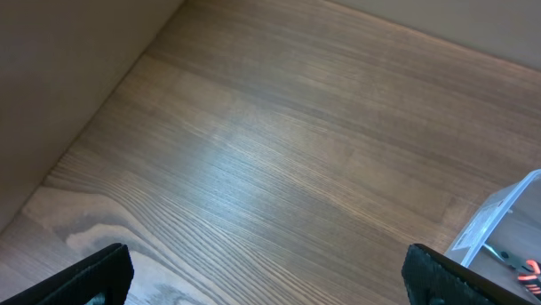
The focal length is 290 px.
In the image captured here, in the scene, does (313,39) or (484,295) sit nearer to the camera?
(484,295)

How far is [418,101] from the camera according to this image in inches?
19.81

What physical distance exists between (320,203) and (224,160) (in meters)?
0.18

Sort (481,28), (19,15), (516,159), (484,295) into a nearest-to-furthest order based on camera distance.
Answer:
(484,295) < (19,15) < (516,159) < (481,28)

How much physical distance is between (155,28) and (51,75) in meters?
0.23

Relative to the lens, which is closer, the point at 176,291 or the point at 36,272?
the point at 176,291

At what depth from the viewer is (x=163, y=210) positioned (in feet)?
1.58

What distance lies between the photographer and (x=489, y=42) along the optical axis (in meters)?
0.51

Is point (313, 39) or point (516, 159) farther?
point (313, 39)

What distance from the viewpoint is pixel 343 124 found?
502 millimetres

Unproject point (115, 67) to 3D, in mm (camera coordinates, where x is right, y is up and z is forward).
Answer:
(-296, 163, 548)

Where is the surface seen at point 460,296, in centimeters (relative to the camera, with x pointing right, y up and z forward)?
(4.5, -3.4, 6.8)

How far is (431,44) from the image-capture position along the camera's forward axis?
54.1 cm

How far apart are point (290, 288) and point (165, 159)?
29.9cm

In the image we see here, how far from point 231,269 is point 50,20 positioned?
1.473 feet

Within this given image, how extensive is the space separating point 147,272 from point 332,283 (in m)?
0.29

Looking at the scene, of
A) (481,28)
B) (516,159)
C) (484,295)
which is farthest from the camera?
(481,28)

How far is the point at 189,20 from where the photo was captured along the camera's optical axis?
0.62 m

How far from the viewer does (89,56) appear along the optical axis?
49.0 cm

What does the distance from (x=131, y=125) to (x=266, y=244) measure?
33.3cm

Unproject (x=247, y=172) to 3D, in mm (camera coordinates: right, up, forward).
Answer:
(-39, -35, 489)

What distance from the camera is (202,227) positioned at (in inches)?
18.29

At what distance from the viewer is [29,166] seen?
18.94 inches
